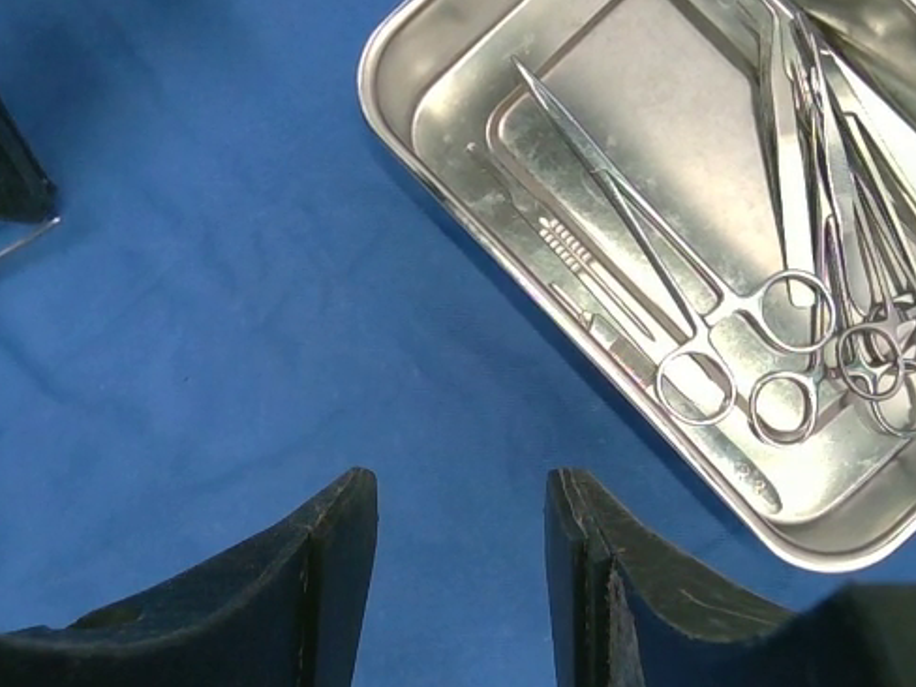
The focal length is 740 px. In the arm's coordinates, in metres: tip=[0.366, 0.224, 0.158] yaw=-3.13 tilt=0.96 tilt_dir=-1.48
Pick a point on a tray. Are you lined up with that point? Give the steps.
Tray: at (400, 113)
Spot straight below the gripper: (506, 468)
Offset right in the image ≈ -0.038 m
Offset up in the image ≈ 0.130 m
Image right, in the arm's axes = (cos(yaw), sin(yaw)) = (cos(-3.13), sin(-3.13)) = (-1.000, -0.012)
Image up, in the arm's axes = (-sin(yaw), cos(yaw)) = (0.012, -1.000)
Move = offset right · image right + offset up · image up = -0.038 · (-1.000, -0.012) + 0.130 · (0.012, -1.000) = (0.040, -0.130) m
Goal = tip + move = (0.366, 0.224) + (0.040, -0.130) = (0.406, 0.094) m
Length of the move = √(0.040² + (-0.130)²) = 0.136 m
Lined up (within 0.02 m)? 0.136 ≥ 0.02, so no
